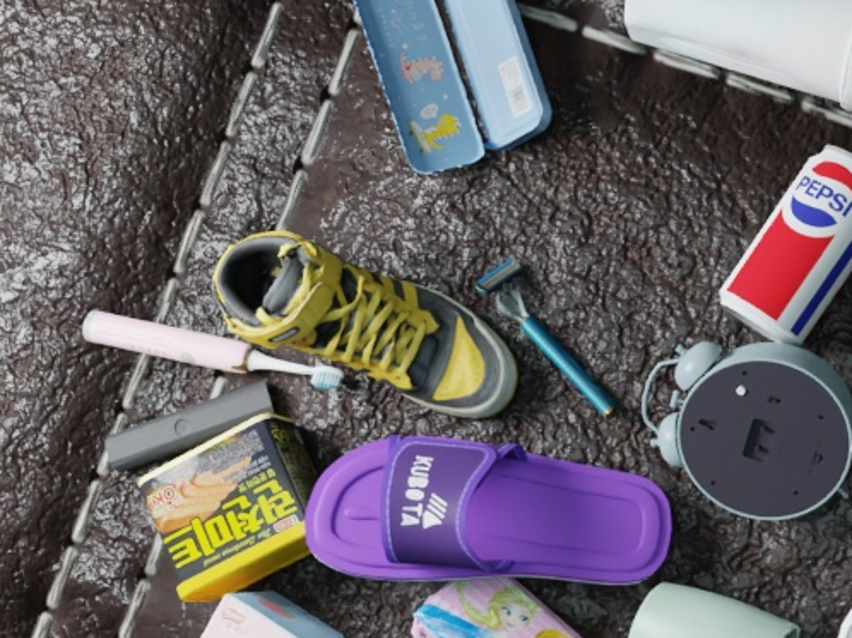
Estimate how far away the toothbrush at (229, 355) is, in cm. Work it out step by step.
Edges: (81, 324), (343, 378)
Physical size across the line of sight ≈ 21.3 cm
Size in pixels = √((343 - 81)² + (378 - 324)²) = 268 px
Focal length ≈ 1570 px
Distance = focal length × physical size / size in pixels = 1570 × 21.3 / 268 = 124.8 cm
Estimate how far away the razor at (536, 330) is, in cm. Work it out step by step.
Edges: (483, 274), (617, 411)
Physical size across the line of sight ≈ 14.5 cm
Size in pixels = √((617 - 483)² + (411 - 274)²) = 192 px
Distance = focal length × physical size / size in pixels = 1570 × 14.5 / 192 = 118.6 cm
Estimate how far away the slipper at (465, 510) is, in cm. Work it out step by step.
Edges: (306, 508), (672, 515)
Physical size across the line of sight ≈ 26.3 cm
Size in pixels = √((672 - 306)² + (515 - 508)²) = 366 px
Distance = focal length × physical size / size in pixels = 1570 × 26.3 / 366 = 112.8 cm
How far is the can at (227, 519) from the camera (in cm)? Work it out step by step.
Edges: (163, 545), (314, 469)
Physical size across the line of sight ≈ 13.2 cm
Size in pixels = √((314 - 163)² + (545 - 469)²) = 169 px
Distance = focal length × physical size / size in pixels = 1570 × 13.2 / 169 = 122.6 cm
